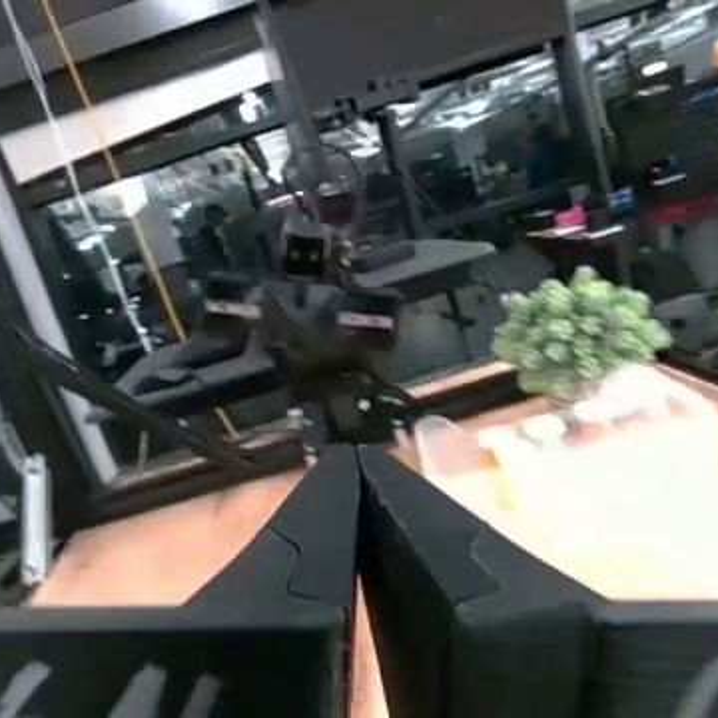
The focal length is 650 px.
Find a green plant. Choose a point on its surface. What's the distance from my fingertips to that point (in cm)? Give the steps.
Where the fingertips would meet: at (364, 467), depth ~ 10.9 cm
Green plant: at (577, 330), depth ~ 58.9 cm
Ahead = object depth - fingertip depth = 58.9 - 10.9 = 48.0 cm
Right of the fingertips ~ 24.2 cm
Down from the fingertips ~ -4.3 cm
Total distance = sqrt(ahead**2 + right**2 + down**2) = sqrt(48.0**2 + 24.2**2 + (-4.3)**2) = 53.9 cm
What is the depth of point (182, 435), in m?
0.76
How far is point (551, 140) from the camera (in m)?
3.47
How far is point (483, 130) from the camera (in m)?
3.48
